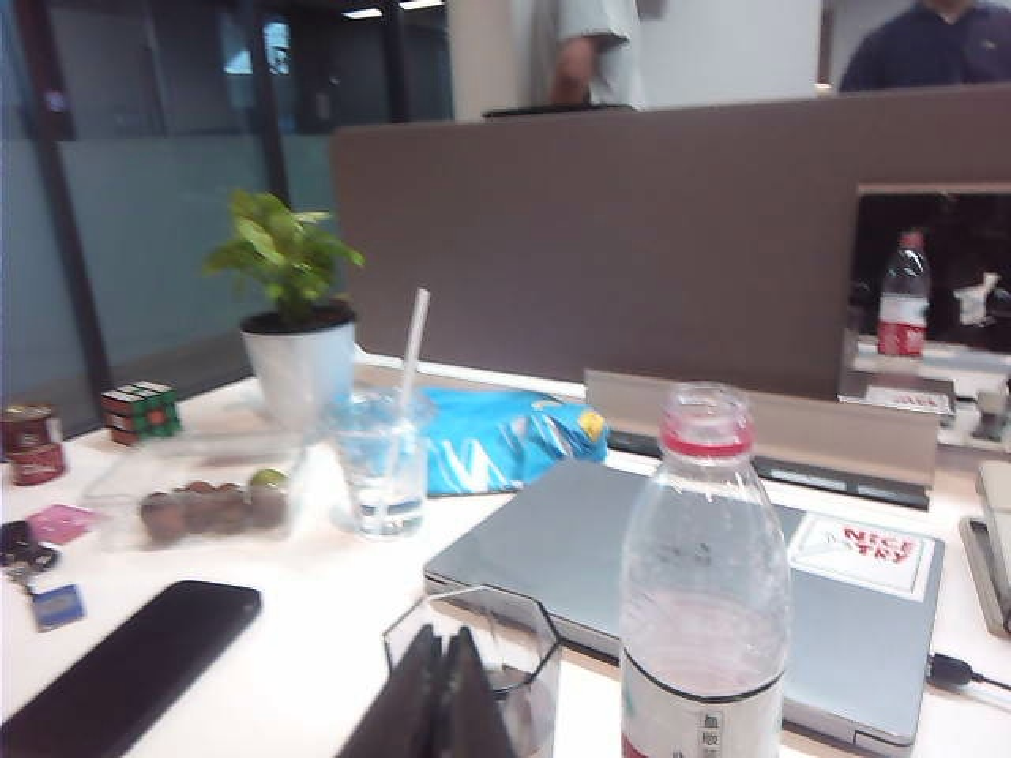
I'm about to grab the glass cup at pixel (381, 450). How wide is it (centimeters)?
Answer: Best guess: 7.0 centimeters.
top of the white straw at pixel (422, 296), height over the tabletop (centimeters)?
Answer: Its top is 19.0 centimeters up.
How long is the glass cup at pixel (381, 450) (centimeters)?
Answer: Approximately 12.4 centimeters.
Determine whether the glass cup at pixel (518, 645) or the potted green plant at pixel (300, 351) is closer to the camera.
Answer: That would be the glass cup.
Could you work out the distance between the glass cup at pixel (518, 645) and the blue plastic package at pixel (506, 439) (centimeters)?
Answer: Around 38.5 centimeters.
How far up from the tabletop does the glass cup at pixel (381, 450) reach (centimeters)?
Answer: It stands 11.0 centimeters high.
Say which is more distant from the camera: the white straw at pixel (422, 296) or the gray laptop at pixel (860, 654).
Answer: Probably the white straw.
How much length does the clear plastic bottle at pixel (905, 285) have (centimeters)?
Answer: I make the clear plastic bottle at pixel (905, 285) about 13.4 centimeters.
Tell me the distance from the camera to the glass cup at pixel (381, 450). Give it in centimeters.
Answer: It's roughly 57.5 centimeters from the lens.
